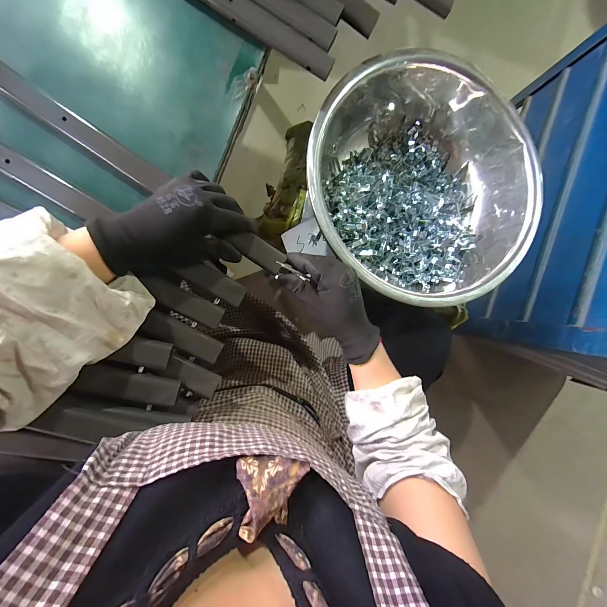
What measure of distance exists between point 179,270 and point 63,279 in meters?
0.106

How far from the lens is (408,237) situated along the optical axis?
473mm

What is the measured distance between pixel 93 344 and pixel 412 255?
456 millimetres

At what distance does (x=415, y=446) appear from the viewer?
12.72 inches

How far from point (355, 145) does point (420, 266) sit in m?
0.257

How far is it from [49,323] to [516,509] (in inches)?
80.99

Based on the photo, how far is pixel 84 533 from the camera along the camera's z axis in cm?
15.1

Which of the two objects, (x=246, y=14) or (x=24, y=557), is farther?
(x=246, y=14)

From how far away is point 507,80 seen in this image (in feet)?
3.582

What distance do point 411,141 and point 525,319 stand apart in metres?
0.602

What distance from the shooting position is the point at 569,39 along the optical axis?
111.0 centimetres

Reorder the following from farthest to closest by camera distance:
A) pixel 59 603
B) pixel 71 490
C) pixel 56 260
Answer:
1. pixel 56 260
2. pixel 71 490
3. pixel 59 603

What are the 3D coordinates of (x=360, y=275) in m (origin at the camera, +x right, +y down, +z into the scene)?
(0.085, -0.042, 0.400)

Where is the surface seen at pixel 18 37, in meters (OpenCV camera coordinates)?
(-0.310, -0.290, 0.296)

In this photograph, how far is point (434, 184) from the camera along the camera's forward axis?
50.8 centimetres

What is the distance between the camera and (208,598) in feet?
0.527

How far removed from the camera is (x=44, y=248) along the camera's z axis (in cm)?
21.7

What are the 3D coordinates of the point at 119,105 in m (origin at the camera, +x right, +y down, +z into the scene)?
(-0.220, -0.237, 0.324)

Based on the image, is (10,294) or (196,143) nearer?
(10,294)

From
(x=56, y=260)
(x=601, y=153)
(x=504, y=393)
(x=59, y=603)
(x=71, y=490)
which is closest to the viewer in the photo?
(x=59, y=603)

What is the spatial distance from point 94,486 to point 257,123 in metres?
1.186

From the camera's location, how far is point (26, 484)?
183mm

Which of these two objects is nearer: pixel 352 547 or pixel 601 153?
pixel 352 547
